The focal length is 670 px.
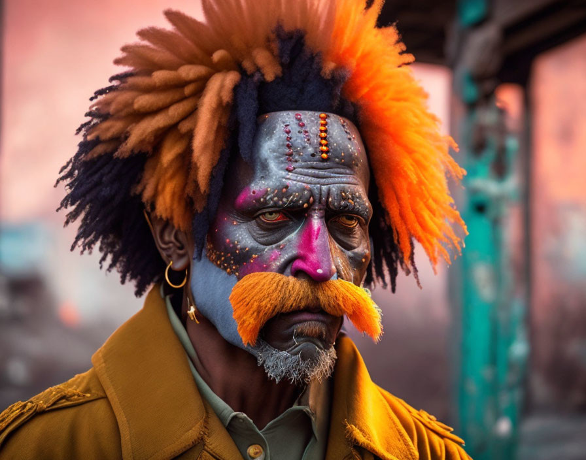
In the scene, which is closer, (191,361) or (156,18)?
(191,361)

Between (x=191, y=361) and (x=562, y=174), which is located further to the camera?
(x=562, y=174)

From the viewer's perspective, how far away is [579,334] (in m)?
8.41

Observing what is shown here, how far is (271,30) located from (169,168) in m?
0.60

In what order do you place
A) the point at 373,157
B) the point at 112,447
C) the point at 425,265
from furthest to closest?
the point at 425,265, the point at 373,157, the point at 112,447

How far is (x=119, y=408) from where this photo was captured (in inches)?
84.3

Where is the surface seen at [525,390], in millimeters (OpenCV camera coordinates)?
(2873, 1984, 8273)

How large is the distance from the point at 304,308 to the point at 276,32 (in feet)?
3.18

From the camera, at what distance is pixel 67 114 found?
596 cm

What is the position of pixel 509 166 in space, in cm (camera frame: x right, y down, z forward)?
(194, -57, 600)

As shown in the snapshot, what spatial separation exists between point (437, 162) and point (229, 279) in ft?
3.07

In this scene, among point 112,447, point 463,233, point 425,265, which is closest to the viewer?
point 112,447

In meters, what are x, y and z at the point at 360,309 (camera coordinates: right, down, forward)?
(0.22, 0.26, 2.23)

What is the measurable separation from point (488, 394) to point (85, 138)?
475 cm

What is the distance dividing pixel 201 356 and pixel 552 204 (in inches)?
281

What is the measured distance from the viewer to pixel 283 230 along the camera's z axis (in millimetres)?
2244

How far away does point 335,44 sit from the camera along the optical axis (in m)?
2.39

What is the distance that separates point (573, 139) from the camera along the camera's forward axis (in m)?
8.38

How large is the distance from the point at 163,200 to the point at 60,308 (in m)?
4.05

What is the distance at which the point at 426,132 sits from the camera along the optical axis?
8.39 feet

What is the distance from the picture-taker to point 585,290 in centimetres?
838

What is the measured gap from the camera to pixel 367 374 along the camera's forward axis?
8.45ft

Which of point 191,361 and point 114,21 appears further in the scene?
point 114,21
